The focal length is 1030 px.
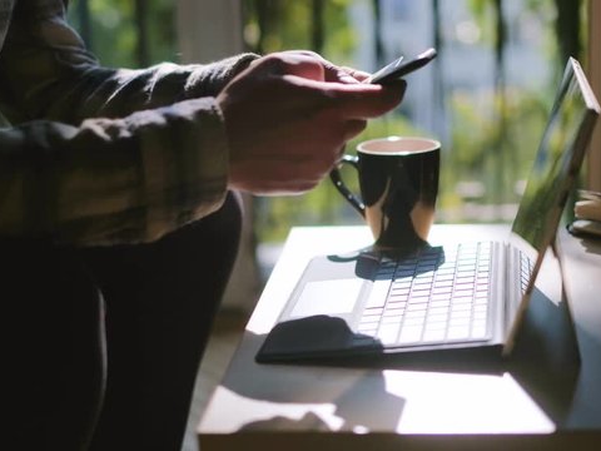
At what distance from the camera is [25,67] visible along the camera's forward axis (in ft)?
3.87

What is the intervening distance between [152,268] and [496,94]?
1034 millimetres

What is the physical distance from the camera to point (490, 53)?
72.8 inches

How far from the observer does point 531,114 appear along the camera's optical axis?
186 centimetres

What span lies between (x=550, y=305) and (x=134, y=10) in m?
1.22

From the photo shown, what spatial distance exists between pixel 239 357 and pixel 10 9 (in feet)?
1.61

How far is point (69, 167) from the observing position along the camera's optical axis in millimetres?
756

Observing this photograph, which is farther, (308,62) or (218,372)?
(218,372)

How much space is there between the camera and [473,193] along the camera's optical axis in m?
1.93

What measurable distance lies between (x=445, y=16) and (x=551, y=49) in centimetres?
20

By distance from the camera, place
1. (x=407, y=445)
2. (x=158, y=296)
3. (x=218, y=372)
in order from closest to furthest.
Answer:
(x=407, y=445), (x=158, y=296), (x=218, y=372)

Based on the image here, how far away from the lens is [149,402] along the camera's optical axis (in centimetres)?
100

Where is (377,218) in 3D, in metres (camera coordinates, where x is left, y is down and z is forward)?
(-0.08, -0.01, 1.06)

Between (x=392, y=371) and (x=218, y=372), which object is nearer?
(x=392, y=371)

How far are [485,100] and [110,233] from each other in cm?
121

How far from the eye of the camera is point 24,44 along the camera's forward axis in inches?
46.3

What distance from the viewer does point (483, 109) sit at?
1867mm

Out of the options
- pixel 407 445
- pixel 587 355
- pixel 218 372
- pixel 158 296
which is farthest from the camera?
pixel 218 372

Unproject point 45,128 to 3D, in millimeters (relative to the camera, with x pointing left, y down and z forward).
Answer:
(190, -72, 776)

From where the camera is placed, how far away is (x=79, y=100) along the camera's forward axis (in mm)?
1162

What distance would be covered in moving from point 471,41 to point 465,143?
0.18m

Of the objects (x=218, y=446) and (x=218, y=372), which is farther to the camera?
(x=218, y=372)

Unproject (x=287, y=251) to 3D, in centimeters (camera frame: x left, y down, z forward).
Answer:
(1, 3, 110)
